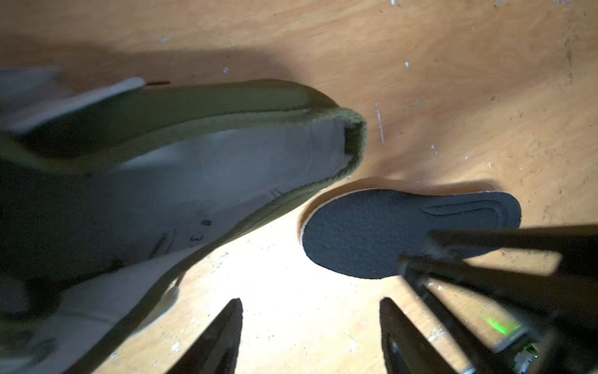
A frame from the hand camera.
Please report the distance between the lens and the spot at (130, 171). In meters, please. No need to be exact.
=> 0.13 m, roughly.
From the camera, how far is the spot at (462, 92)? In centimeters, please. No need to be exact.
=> The spot at (462, 92) sits about 19 cm away.
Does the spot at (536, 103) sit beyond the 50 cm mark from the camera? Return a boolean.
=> False
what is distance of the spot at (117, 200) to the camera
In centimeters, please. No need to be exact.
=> Maybe 13 cm.
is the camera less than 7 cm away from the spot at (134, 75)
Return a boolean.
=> False
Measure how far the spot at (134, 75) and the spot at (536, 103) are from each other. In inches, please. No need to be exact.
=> It comes to 14 in.
